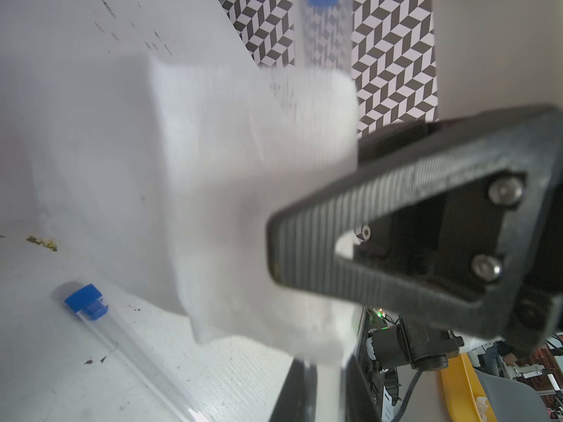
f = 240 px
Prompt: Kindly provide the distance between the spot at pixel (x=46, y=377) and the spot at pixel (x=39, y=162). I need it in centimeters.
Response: Looks like 13 centimeters.

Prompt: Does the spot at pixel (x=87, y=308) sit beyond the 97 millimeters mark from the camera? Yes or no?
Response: Yes

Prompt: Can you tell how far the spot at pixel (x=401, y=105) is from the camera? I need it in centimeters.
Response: 52 centimeters from the camera.

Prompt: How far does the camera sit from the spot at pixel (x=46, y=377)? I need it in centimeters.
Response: The camera is 15 centimeters from the spot at pixel (x=46, y=377).

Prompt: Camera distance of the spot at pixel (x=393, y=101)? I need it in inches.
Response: Looks like 20 inches.

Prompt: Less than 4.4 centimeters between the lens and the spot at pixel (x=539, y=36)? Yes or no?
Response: No

